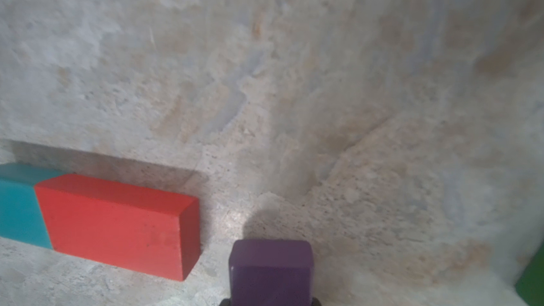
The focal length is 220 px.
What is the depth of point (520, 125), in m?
0.06
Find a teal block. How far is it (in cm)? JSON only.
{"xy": [17, 203], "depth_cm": 8.8}
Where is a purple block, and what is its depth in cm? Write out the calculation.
Location: (270, 265)
Edges: (231, 302), (311, 302)
Span in the image = 311 − 231 = 80 px
True span ≈ 2.9 cm
Depth = focal length × true span ÷ span in the image = 220 × 2.9 ÷ 80 = 8.0 cm
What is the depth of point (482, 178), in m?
0.07
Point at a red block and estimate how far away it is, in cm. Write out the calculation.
Location: (128, 226)
Edges: (40, 209), (199, 241)
Span in the image = √((199 − 40)² + (241 − 209)²) = 162 px
True span ≈ 6.4 cm
Depth = focal length × true span ÷ span in the image = 220 × 6.4 ÷ 162 = 8.7 cm
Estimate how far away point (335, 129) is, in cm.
7.3
